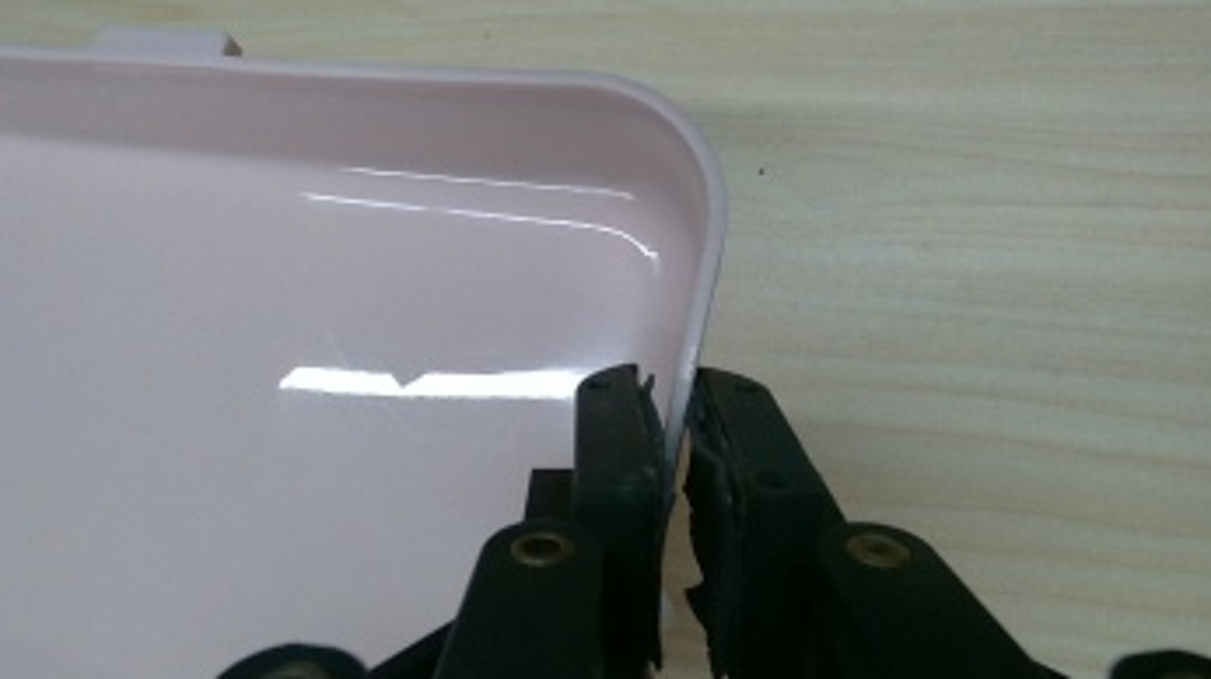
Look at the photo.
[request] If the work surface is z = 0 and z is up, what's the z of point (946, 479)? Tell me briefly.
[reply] It's 0.0 inches up.
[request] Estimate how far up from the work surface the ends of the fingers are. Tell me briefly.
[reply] The drop is 3.7 inches.
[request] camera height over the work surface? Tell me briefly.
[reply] The camera is at 8.1 inches.
